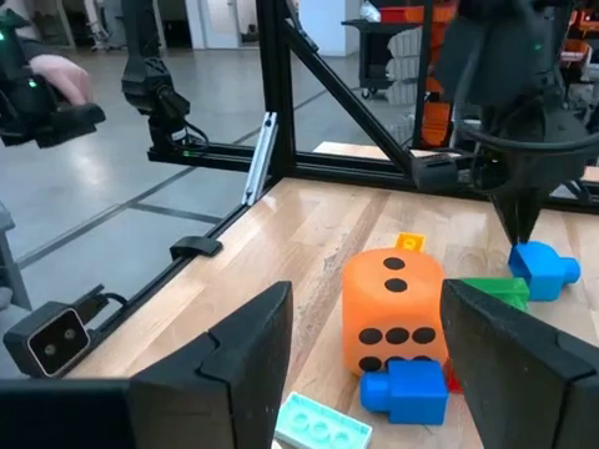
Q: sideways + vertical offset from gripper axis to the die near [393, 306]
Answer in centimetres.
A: The move is 3.6 centimeters to the right and 9.5 centimeters down.
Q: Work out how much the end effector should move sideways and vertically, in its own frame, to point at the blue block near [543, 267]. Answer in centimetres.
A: The in-plane displacement from the gripper axis to the blue block near [543, 267] amounts to 19.6 centimeters to the right and 11.5 centimeters down.
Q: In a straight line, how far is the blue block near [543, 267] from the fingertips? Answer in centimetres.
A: 33.6 centimeters in a straight line.
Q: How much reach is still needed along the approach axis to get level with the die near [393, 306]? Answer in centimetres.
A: Around 14.8 centimeters to go.
